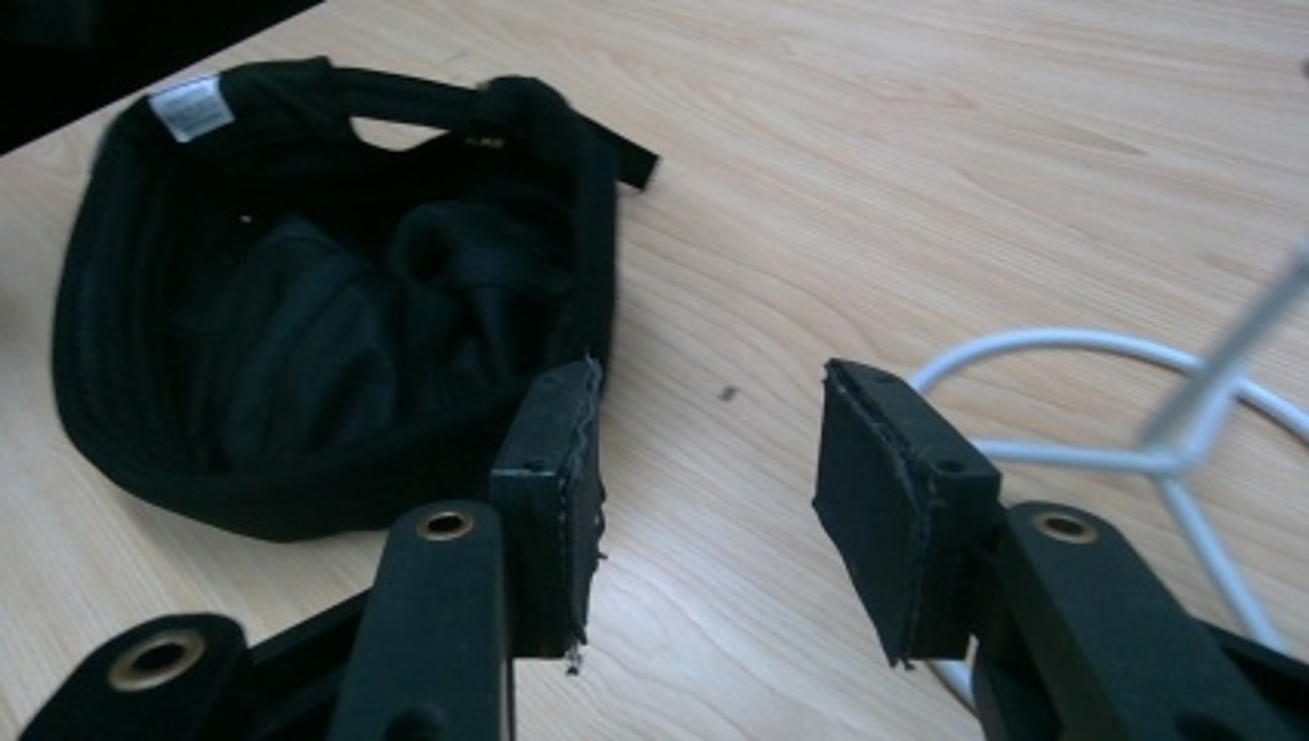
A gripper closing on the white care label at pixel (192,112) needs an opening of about 0.9 inches.
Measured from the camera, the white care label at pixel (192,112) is 9.5 inches away.
